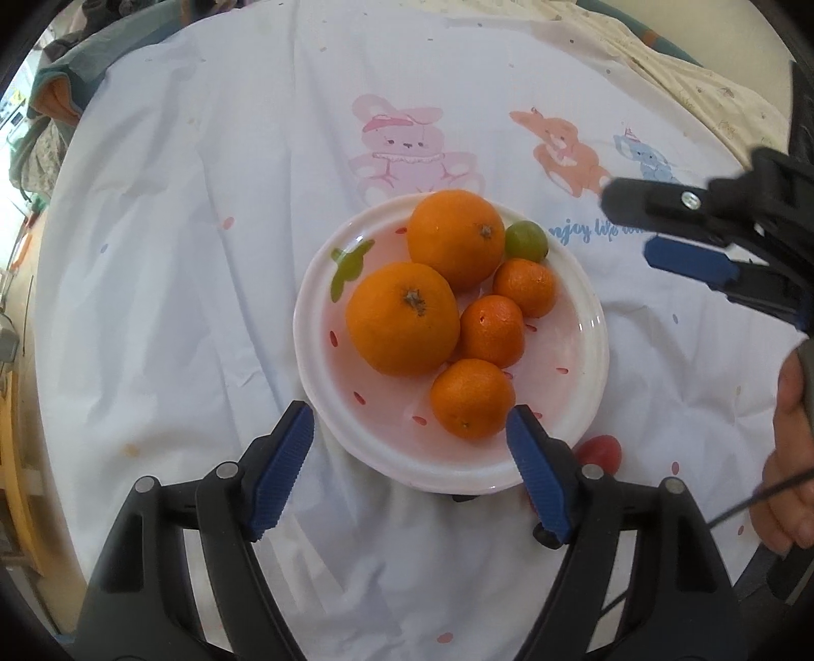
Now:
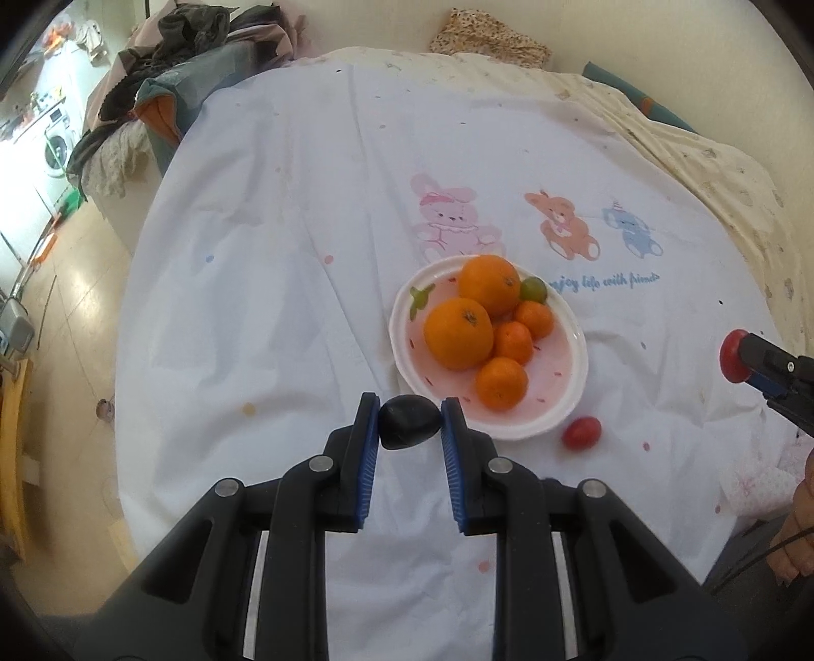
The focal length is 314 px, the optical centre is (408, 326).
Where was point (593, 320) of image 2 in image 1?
[613, 284]
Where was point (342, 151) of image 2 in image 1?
[267, 84]
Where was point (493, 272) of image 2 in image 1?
[458, 218]
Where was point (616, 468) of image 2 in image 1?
hidden
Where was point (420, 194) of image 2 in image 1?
[364, 119]
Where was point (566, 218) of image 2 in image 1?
[568, 143]
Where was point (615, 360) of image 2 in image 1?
[642, 343]
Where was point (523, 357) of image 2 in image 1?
[507, 355]
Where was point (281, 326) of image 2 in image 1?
[161, 331]
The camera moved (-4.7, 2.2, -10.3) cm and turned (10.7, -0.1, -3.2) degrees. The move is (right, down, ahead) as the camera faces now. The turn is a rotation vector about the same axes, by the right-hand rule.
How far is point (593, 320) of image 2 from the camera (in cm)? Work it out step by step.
In image 1: (613, 284)
Lens distortion: too large to triangulate
Depth by eye: about 31.8 cm
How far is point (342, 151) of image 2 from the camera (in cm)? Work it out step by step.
In image 1: (267, 84)
Lens distortion: too large to triangulate
Depth by eye: about 39.8 cm
